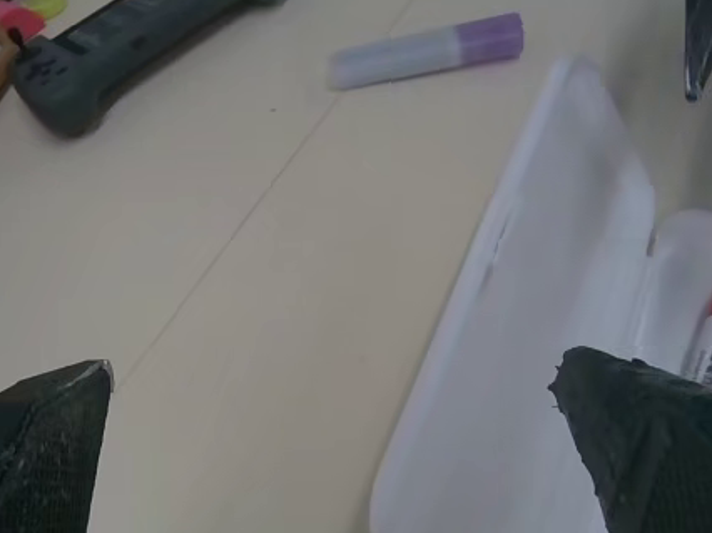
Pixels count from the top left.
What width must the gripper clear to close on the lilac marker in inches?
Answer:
To grasp the lilac marker, the gripper must open about 1.0 inches.
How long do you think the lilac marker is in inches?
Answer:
Based on the photo, the length of the lilac marker is estimated at 4.4 inches.
